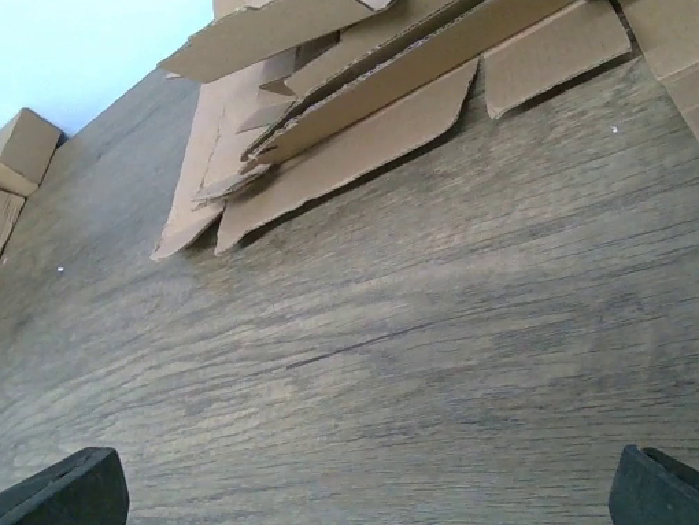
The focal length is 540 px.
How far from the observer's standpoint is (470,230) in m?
0.216

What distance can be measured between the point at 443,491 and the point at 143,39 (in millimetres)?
590

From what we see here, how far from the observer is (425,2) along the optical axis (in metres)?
0.232

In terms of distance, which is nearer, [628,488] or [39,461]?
[628,488]

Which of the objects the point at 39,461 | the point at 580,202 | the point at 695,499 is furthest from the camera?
the point at 39,461

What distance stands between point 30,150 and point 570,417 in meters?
0.719

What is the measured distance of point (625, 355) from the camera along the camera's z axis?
0.157 metres

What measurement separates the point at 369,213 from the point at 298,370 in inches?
3.23

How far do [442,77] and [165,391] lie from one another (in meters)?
0.223

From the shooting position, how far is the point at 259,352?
264 millimetres

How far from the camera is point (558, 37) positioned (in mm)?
220

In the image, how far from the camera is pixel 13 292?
55.0 cm

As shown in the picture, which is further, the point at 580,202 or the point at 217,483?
the point at 217,483

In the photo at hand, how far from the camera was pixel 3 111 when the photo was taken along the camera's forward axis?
69.3 centimetres

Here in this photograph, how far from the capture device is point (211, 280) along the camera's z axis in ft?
1.056

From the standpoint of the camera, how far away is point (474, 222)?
217mm

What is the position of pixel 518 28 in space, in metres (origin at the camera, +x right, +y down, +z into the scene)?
(0.074, -0.102, 0.235)

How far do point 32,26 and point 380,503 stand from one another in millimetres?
635

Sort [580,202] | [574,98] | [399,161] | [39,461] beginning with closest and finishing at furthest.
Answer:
1. [580,202]
2. [574,98]
3. [399,161]
4. [39,461]

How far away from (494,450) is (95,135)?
0.600 metres

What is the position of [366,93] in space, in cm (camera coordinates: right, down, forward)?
(0.8, -8.0, 25.7)

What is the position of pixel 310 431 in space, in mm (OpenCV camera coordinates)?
(-16, 70, 221)

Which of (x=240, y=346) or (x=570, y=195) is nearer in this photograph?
(x=570, y=195)
